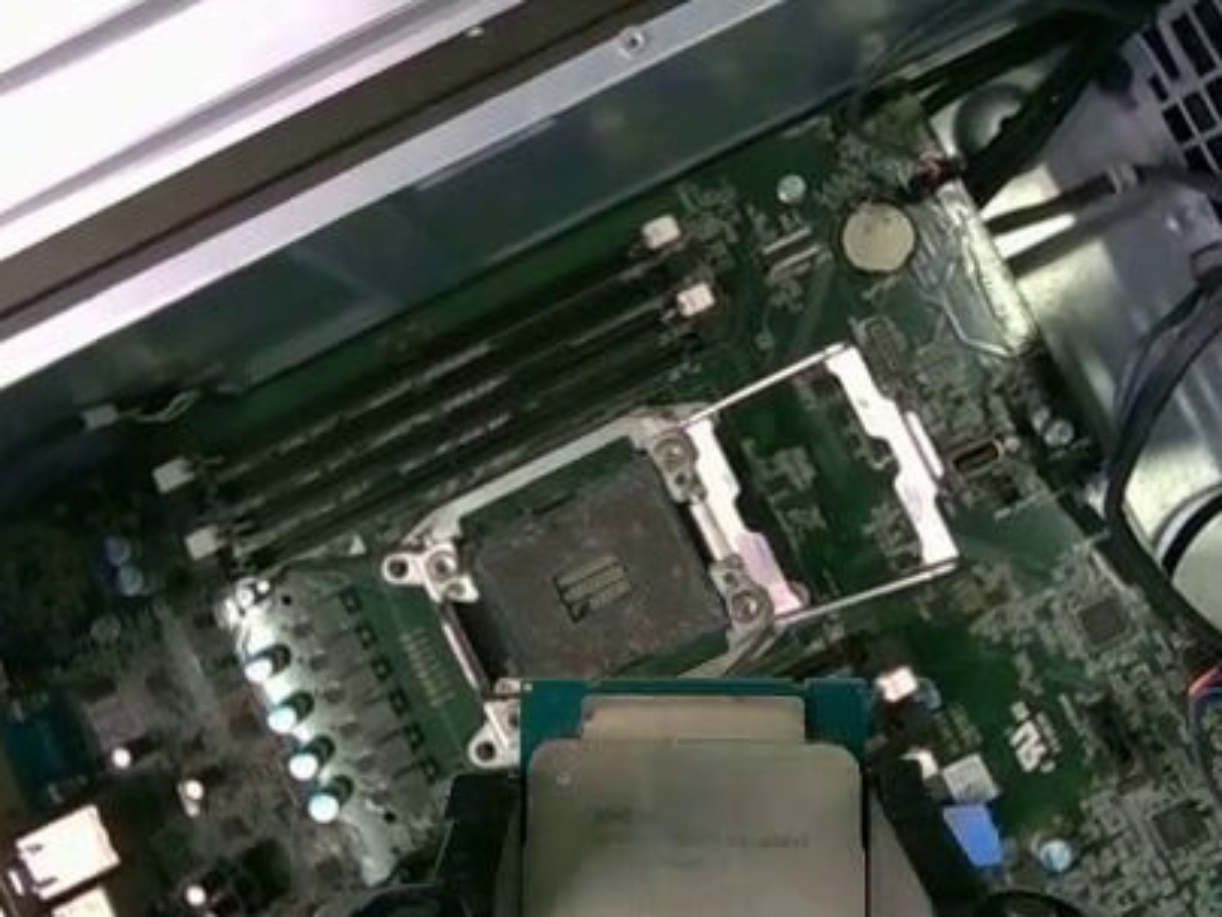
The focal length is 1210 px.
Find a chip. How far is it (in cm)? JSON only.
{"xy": [591, 582], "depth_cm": 33.0}
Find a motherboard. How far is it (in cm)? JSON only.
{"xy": [745, 428], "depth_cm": 33.5}
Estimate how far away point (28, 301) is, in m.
0.190
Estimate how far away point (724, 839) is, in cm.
15.1
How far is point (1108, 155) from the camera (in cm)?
35.6
